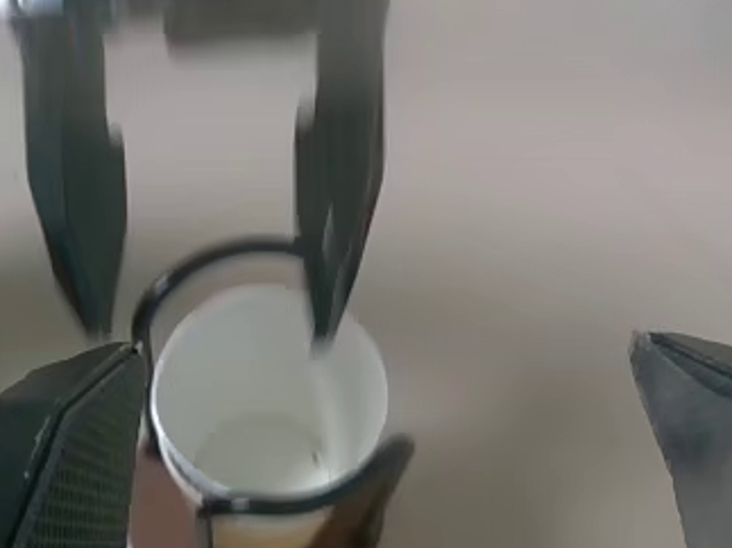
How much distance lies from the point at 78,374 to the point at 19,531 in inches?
0.97

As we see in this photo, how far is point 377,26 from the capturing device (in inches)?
7.48

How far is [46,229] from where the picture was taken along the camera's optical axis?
0.629 feet

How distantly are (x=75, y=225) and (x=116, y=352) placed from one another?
0.352ft

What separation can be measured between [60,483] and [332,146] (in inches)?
5.00

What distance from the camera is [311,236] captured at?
192 millimetres

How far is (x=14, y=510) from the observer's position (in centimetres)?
6.3

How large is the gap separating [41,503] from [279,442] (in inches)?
11.54

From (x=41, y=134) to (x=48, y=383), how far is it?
0.387 ft

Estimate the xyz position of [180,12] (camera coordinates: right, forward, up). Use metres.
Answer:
(-0.037, 0.176, 0.052)

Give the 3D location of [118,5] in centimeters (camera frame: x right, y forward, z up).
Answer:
(-4.8, 17.3, 5.2)

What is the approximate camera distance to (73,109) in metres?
0.19

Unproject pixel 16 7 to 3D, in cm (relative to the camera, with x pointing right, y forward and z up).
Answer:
(-7.0, 17.5, 5.3)

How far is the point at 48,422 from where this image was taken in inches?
2.87

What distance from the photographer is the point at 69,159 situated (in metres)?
0.19

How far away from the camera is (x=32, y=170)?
0.19 meters

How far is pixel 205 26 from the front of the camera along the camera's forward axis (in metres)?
0.18
